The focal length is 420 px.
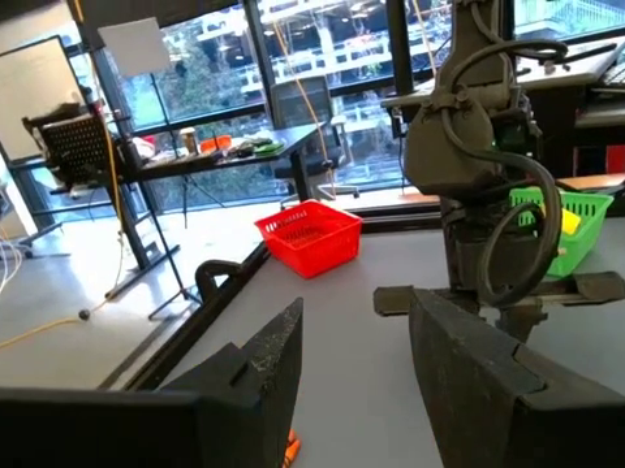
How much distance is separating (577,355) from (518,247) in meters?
0.155

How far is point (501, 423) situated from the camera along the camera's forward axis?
0.201 feet

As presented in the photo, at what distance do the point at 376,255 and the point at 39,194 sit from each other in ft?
13.093

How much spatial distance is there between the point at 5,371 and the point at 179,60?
8.068 feet

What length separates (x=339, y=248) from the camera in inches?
23.27

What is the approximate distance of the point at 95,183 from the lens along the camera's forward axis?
2.227m

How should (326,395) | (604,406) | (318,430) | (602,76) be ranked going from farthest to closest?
1. (602,76)
2. (326,395)
3. (318,430)
4. (604,406)

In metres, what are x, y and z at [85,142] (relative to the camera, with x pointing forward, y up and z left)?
(2.132, 0.469, 1.162)

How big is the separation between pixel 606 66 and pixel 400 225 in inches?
24.18

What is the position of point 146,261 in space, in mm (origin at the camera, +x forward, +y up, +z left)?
(2940, -197, 1168)

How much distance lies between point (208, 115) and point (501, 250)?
11.360ft

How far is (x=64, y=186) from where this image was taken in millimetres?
2344

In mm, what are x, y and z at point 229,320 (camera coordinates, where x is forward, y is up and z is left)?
(528, -109, 104)

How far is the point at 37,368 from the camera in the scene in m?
2.088

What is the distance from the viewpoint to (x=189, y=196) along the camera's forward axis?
3.700m

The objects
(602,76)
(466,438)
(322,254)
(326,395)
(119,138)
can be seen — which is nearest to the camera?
(466,438)

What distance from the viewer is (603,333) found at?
0.373m

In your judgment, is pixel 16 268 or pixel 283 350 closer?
pixel 283 350

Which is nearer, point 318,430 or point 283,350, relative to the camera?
point 283,350

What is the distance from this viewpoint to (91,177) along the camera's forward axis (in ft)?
7.254

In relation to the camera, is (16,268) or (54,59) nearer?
(54,59)

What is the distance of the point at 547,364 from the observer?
66 millimetres

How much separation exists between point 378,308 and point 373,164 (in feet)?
10.260
